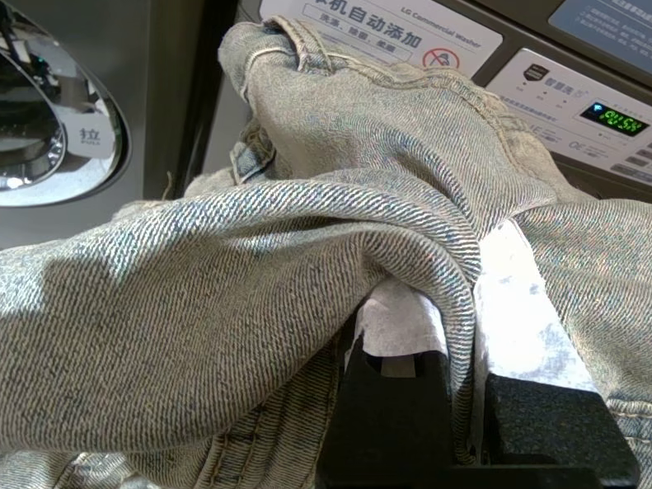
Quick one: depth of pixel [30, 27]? roughly 0.554m
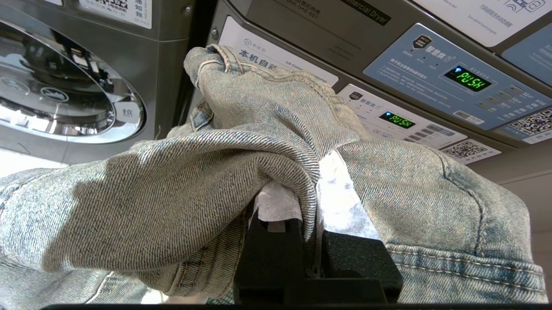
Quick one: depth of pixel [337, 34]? roughly 0.376m
